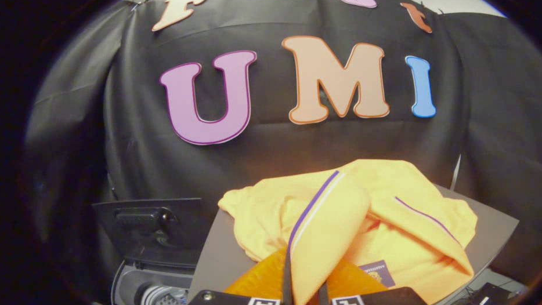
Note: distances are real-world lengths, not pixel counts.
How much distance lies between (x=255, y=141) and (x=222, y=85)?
20.9cm

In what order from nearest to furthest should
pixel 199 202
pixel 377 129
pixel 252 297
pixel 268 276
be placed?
1. pixel 252 297
2. pixel 268 276
3. pixel 199 202
4. pixel 377 129

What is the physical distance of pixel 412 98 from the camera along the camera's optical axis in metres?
0.503

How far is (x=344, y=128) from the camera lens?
519mm

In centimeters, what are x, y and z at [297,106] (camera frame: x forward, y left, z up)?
(49.5, -6.8, 14.1)

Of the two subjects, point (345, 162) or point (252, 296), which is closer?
point (252, 296)

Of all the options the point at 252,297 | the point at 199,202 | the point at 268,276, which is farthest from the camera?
the point at 199,202

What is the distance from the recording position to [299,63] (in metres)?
0.459

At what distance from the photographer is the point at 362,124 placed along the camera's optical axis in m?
0.517

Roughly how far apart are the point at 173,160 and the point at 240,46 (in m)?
0.435

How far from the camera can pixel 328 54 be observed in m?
0.455

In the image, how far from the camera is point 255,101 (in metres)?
0.503

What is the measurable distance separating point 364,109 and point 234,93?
1.230 ft

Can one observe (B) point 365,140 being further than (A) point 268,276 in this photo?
Yes

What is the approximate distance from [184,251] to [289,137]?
0.447m

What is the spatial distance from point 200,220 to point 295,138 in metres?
0.342

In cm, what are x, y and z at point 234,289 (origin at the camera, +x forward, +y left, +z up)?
(7.2, 2.3, -7.8)

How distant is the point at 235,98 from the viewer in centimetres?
50.4

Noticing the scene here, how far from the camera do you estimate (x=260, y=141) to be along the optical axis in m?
0.535

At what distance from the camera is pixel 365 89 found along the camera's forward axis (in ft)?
1.582

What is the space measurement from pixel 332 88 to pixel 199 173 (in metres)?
0.481

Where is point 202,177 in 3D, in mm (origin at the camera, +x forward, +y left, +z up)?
(567, 216, -82)
